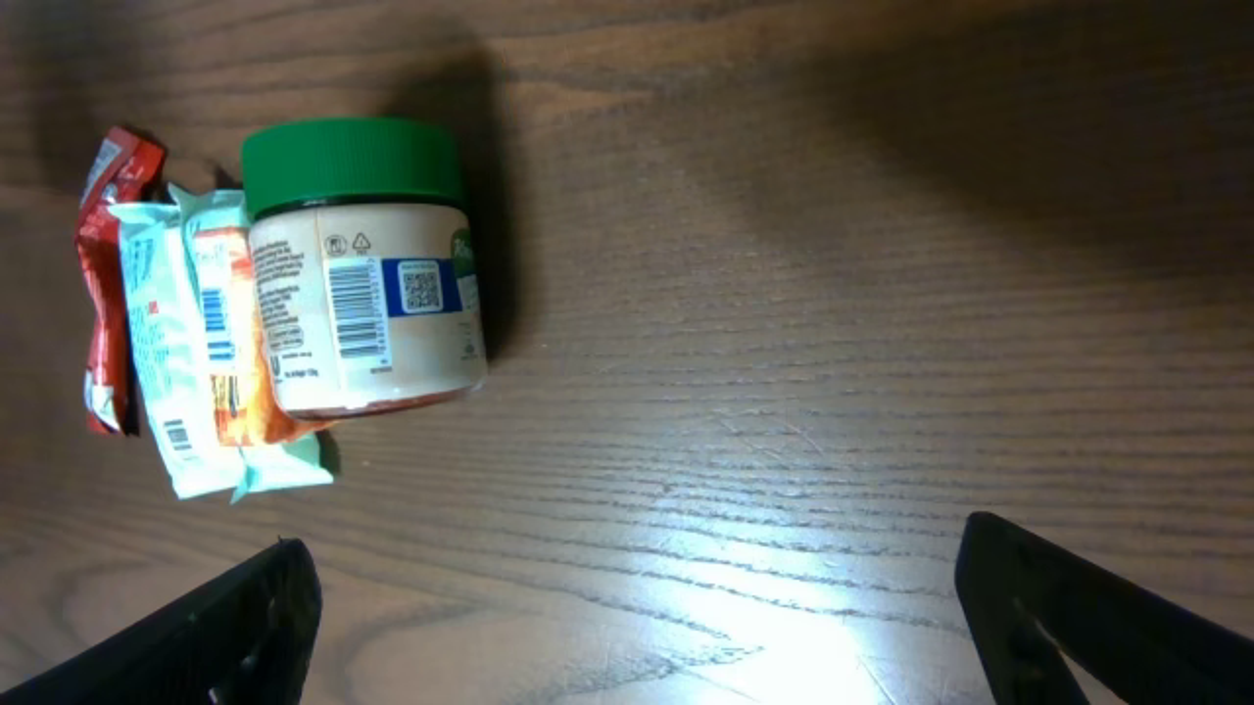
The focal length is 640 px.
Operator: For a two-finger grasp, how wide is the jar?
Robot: 6.3 centimeters
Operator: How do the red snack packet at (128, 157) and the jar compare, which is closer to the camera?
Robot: the jar
